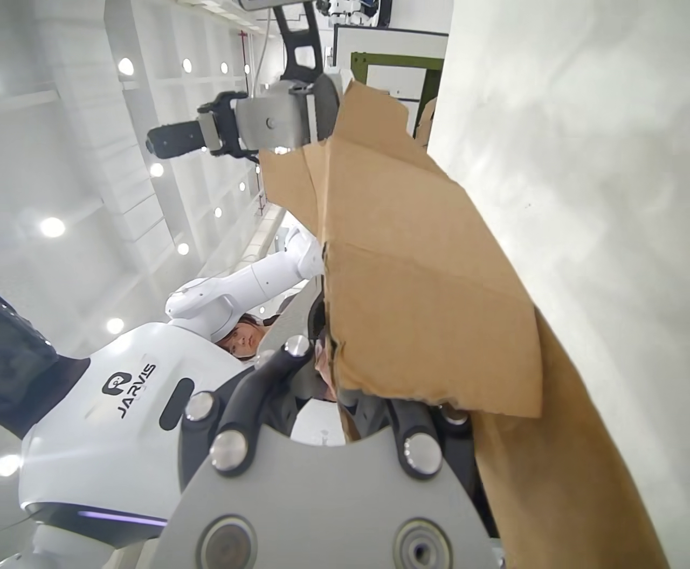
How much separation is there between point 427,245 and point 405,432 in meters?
0.058

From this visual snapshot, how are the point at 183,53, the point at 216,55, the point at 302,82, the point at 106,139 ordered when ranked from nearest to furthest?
the point at 302,82, the point at 106,139, the point at 183,53, the point at 216,55

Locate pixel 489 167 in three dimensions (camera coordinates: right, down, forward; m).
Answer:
(0.199, -0.140, 0.320)

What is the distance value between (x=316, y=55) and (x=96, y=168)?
517.8 centimetres

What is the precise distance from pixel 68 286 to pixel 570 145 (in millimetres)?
5271

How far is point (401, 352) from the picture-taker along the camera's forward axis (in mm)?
73

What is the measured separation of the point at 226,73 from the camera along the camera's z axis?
597.8 centimetres

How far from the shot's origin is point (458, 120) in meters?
0.406

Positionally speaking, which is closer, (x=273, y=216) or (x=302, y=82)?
(x=302, y=82)

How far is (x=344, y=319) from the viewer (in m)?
0.073

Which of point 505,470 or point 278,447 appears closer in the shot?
point 278,447

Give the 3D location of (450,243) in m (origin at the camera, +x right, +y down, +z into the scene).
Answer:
(0.042, -0.011, 0.093)

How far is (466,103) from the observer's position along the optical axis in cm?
37.6

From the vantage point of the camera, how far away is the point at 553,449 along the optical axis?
3.10 inches

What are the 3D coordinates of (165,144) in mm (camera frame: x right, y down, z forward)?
(-118, -91, 172)

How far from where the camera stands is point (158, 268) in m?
4.735

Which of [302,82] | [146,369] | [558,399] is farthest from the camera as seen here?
[146,369]

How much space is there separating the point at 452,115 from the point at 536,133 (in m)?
0.240

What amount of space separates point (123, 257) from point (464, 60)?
18.033 ft

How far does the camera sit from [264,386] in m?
0.072

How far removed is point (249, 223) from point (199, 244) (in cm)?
170.3

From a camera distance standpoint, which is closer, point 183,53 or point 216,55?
point 183,53

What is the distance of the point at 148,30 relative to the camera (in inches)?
154.92
